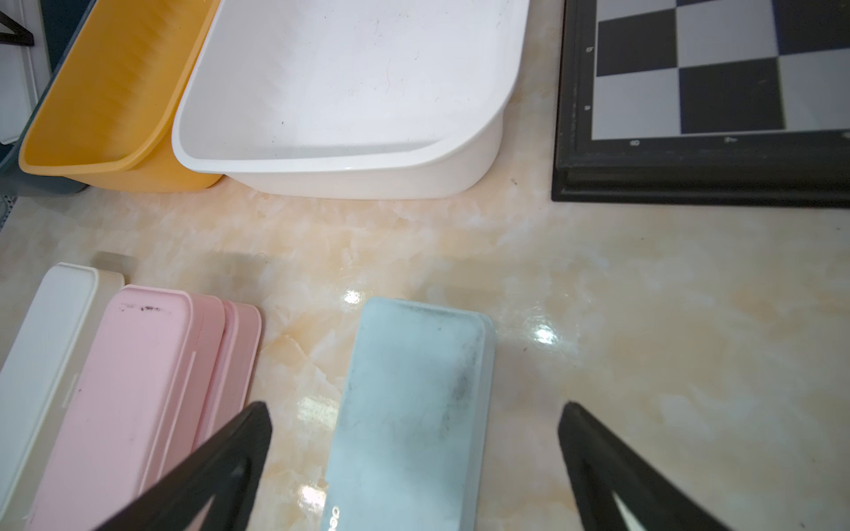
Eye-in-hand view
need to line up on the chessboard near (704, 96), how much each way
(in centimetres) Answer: 13.5 centimetres right; 8.8 centimetres up
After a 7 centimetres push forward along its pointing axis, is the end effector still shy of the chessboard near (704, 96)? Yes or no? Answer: yes
